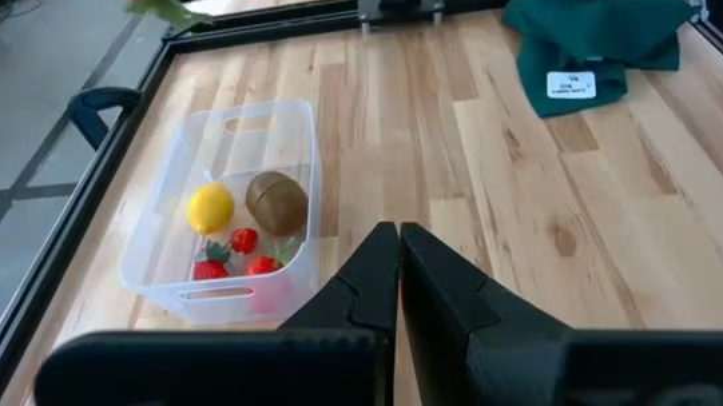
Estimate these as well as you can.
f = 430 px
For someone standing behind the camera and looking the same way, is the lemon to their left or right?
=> Left
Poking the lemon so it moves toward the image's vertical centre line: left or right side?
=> Left
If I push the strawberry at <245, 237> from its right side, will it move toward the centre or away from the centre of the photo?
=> Away from the centre
